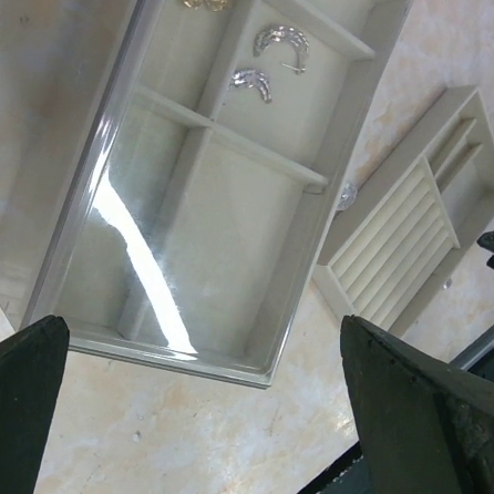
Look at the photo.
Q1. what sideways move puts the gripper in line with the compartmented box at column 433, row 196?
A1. Right by 22.5 cm

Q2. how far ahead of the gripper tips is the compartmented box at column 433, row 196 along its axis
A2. 26.9 cm

